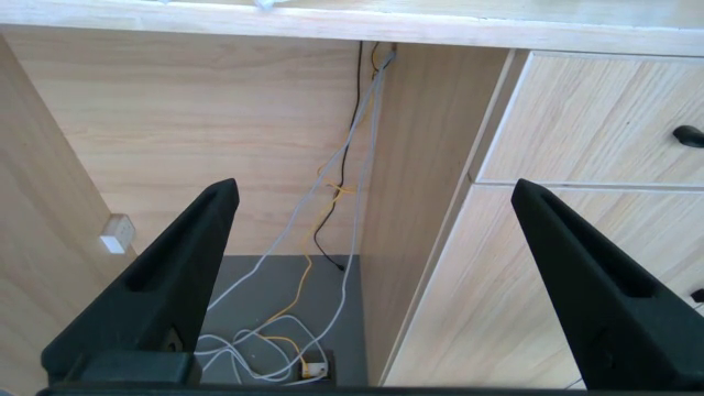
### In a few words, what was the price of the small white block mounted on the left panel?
The photo cannot show its price.

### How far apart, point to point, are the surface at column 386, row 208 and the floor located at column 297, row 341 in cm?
50.9 cm.

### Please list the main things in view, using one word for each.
Cables, drawers, desk, floor, gripper

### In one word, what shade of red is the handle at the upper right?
Black

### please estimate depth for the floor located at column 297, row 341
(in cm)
101.0 cm.

